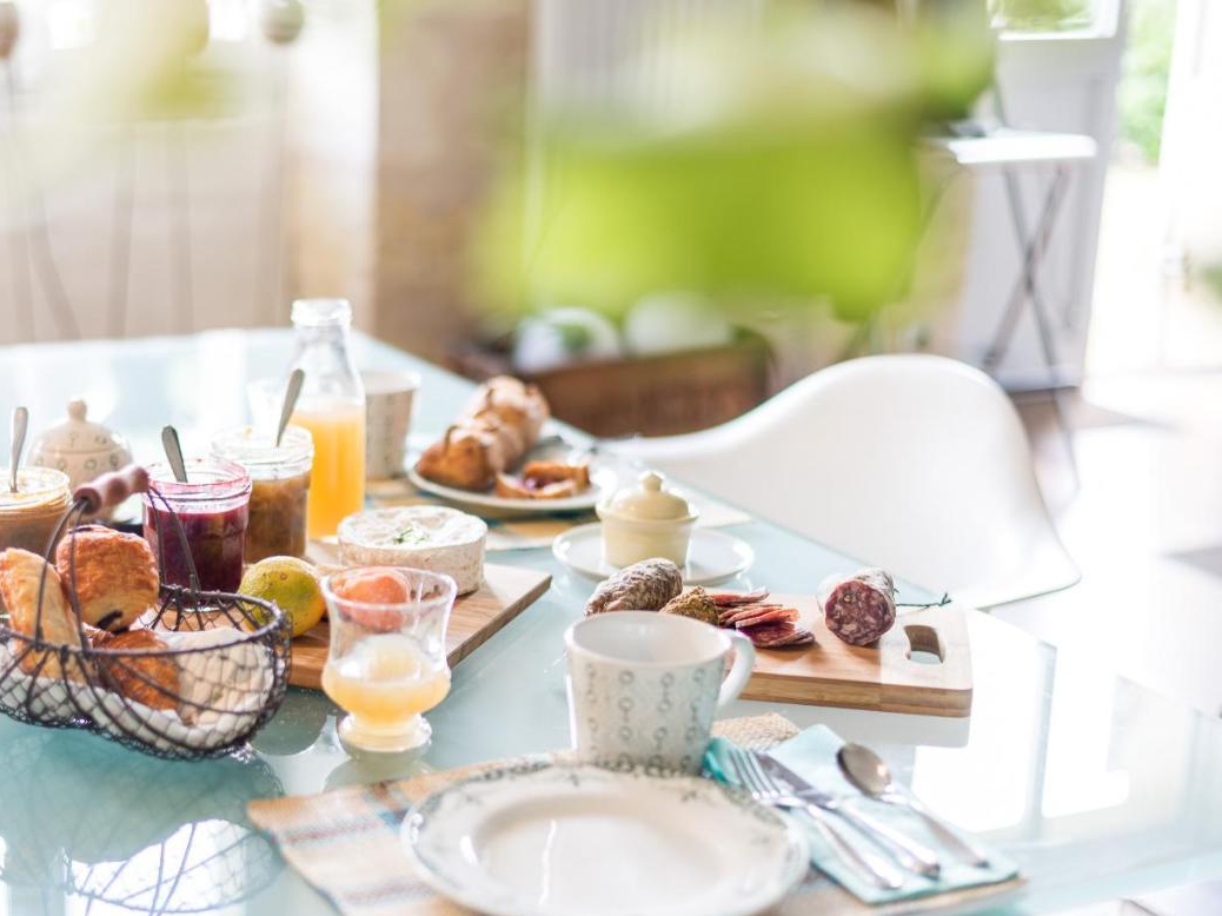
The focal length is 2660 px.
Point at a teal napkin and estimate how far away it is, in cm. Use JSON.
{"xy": [900, 817], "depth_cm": 162.2}
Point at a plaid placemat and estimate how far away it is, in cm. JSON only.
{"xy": [526, 523], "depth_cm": 227.1}
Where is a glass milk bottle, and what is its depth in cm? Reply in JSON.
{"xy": [330, 412], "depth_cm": 223.2}
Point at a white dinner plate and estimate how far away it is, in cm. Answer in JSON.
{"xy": [603, 850], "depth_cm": 155.4}
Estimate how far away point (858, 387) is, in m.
2.816
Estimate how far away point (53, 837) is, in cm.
162.8
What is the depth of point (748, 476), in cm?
279.5
